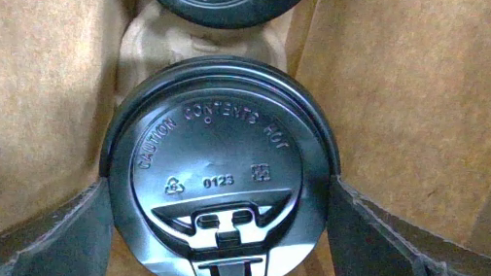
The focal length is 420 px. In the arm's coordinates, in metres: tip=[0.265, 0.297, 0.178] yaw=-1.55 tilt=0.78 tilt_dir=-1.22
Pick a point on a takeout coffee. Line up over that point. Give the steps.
Takeout coffee: at (219, 166)
Spot straight below the gripper: (221, 189)
Error right in the picture: about -0.001 m
Error up in the picture: about 0.011 m
Picture right, in the arm's axes = (cos(yaw), sin(yaw)) = (cos(-1.55), sin(-1.55)) = (0.021, -1.000)
Picture up, in the arm's axes = (-sin(yaw), cos(yaw)) = (1.000, 0.021)
Move = error right * picture right + error up * picture up = -0.001 * (0.021, -1.000) + 0.011 * (1.000, 0.021) = (0.011, 0.001) m
New position = tip + move = (0.265, 0.297) + (0.011, 0.001) = (0.276, 0.298) m
Length of the move = sqrt(0.011^2 + 0.001^2) = 0.011 m
Already lined up (within 0.02 m)? 0.011 < 0.02, so yes
